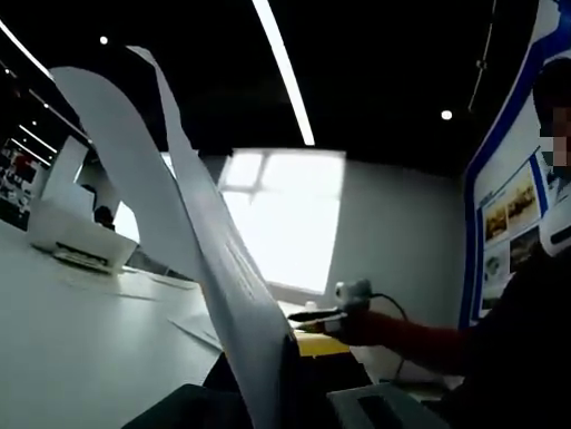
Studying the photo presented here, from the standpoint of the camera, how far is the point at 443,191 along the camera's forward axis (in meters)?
2.390

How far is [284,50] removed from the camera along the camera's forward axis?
4.999ft

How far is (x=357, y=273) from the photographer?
2.331 m

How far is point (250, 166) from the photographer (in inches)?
127.70

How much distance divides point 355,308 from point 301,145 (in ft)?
9.653

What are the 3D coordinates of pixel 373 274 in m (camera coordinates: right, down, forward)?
(0.923, 0.622, 2.279)

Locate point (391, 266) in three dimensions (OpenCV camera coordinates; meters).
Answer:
(1.118, 0.543, 2.254)

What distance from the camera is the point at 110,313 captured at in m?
0.290

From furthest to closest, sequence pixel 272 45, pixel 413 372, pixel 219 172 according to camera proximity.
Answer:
pixel 219 172, pixel 413 372, pixel 272 45

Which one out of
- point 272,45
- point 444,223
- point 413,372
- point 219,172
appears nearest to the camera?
point 272,45

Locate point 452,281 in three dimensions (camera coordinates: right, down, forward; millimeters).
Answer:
(1805, 700, 1981)

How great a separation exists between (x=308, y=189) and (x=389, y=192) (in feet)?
3.214

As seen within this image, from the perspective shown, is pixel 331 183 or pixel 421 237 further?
pixel 331 183

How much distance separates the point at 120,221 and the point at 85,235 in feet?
12.719

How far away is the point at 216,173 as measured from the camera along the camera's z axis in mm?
3318

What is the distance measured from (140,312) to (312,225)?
2.375 metres

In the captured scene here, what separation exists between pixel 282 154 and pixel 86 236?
2.840 metres

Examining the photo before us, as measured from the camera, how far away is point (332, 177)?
2.850 meters

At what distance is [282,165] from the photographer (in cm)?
311.1

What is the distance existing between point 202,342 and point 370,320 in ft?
1.116

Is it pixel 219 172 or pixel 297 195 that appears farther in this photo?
pixel 219 172

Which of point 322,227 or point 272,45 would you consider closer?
point 272,45

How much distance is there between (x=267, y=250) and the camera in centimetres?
270.4
